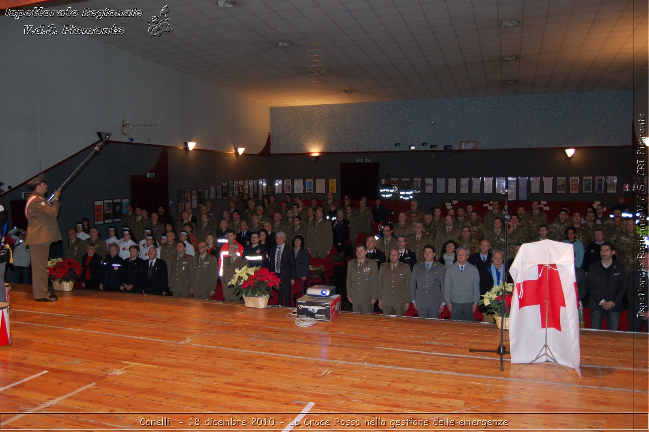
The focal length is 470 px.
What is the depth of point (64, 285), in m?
8.141
